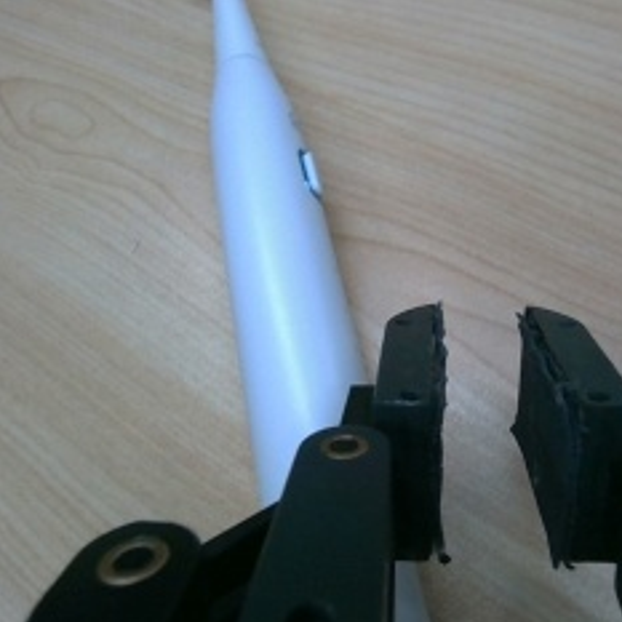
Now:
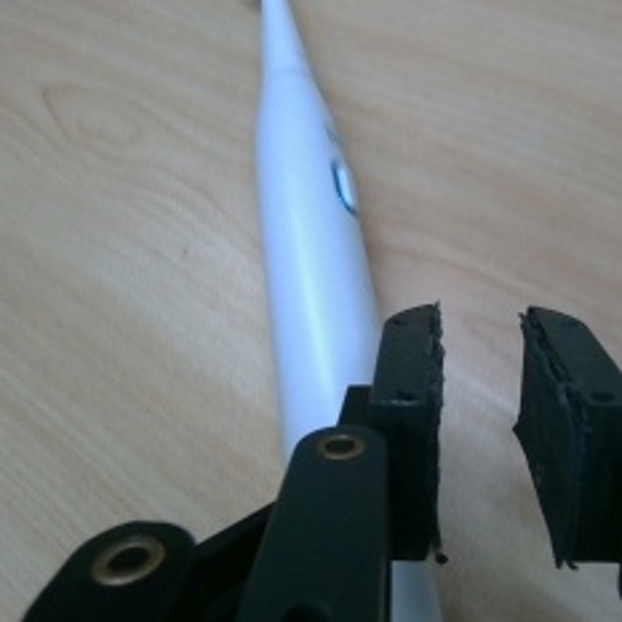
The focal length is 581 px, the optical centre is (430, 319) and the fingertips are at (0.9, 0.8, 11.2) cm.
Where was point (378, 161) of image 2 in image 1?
[337, 149]
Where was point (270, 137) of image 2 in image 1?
[226, 125]
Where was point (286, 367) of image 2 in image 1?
[251, 363]
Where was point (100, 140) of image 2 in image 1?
[52, 133]
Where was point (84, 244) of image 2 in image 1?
[32, 238]
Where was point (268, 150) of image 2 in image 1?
[224, 139]
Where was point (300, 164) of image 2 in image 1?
[258, 152]
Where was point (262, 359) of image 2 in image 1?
[216, 352]
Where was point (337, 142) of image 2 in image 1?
[297, 129]
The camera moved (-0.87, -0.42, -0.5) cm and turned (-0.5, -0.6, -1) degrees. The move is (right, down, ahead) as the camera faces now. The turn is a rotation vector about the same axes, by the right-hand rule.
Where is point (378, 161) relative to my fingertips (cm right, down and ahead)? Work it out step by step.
Same point in image 1: (337, 149)
Lens distortion: small
Without the rotation = (337, 149) rotated by (0.5, 0.6, 1) degrees = (346, 142)
Shift in x = 346 - 378 = -32 px
Pixels from centre = 346 - 430 = -84 px
Depth = (focal length * move right - pixels from centre * move ahead) / shift = (581 * (-0.87) - (-84) * (-0.5)) / (-32) = (-505.47 - 42) / (-32) = -547.47 / (-32) = 17.1 cm
Right of the camera = (x - centre x) * depth / focal length = (378 - 430) * 17.1 / 581 = -1.5 cm
Down from the camera = (y - centre y) * depth / focal length = (161 - 319) * 17.1 / 581 = -4.7 cm
Offset = (right, down, depth) - fingertips = (-1.5, -4.7, 17.1) - (0.9, 0.8, 11.2) = (-2.4, -5.5, 5.9) cm
Would the fingertips close on that exact spot? no
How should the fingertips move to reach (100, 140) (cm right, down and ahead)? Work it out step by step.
Same point in image 1: (52, 133)
Lens distortion: small
Without the rotation = (52, 133) rotated by (0.5, 0.6, 1) degrees = (63, 122)
Shift in x = 63 - 100 = -37 px
Pixels from centre = 63 - 430 = -367 px
Depth = (focal length * move right - pixels from centre * move ahead) / shift = (581 * (-0.87) - (-367) * (-0.5)) / (-37) = (-505.47 - 183.5) / (-37) = -688.97 / (-37) = 18.6 cm
Right of the camera ~ -10.7 cm
Down from the camera ~ -5.8 cm
Offset = (right, down, depth) - fingertips = (-10.7, -5.8, 18.6) - (0.9, 0.8, 11.2) = (-11.6, -6.6, 7.4) cm
Would the fingertips close on that exact spot? no
